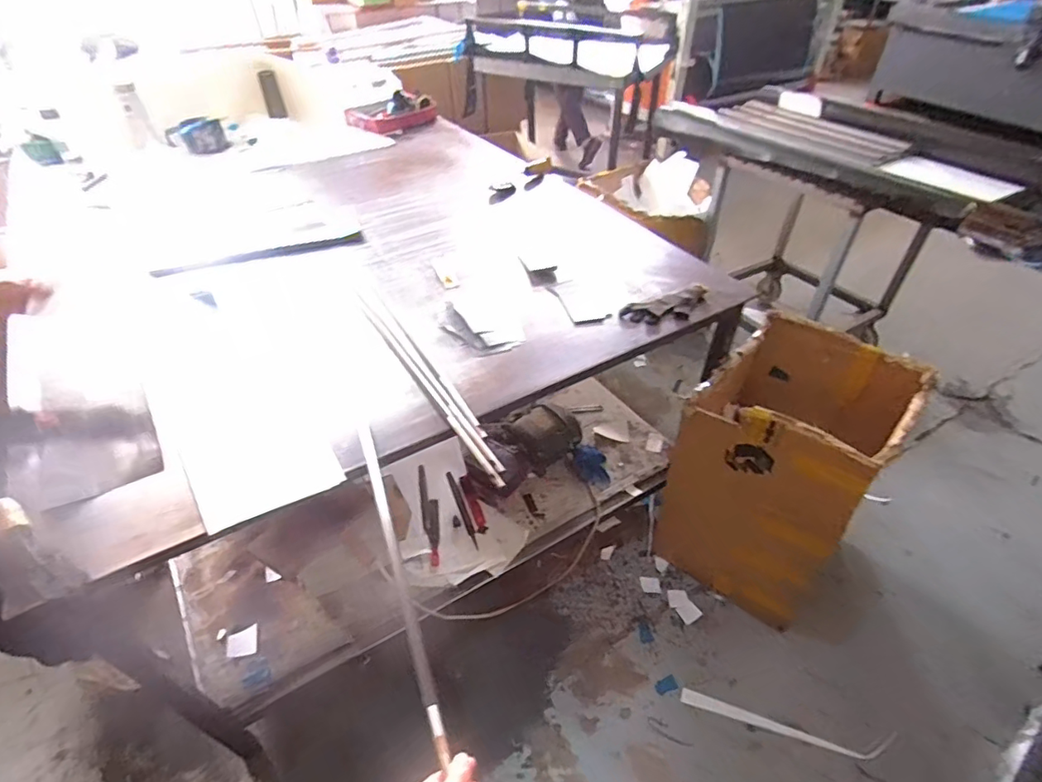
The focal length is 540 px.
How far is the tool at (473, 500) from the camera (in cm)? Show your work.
Opposite edges: (463, 475), (484, 533)
Real size parallel to the image plane ≈ 18.1 cm
Size in the image = √((484 - 463)² + (533 - 475)²) = 62 px
Depth = focal length · real size / size in the image = 540 · 18.1 / 62 = 157.6 cm
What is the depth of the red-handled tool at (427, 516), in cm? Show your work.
Opposite edges: (423, 466), (436, 568)
Real size parallel to the image plane ≈ 29.8 cm
Size in the image = √((436 - 423)² + (568 - 466)²) = 103 px
Depth = focal length · real size / size in the image = 540 · 29.8 / 103 = 156.2 cm
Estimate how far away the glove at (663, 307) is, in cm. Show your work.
Opposite edges: (618, 316), (708, 291)
Real size parallel to the image plane ≈ 21.4 cm
Size in the image = √((708 - 618)² + (316 - 291)²) = 93 px
Depth = focal length · real size / size in the image = 540 · 21.4 / 93 = 124.3 cm
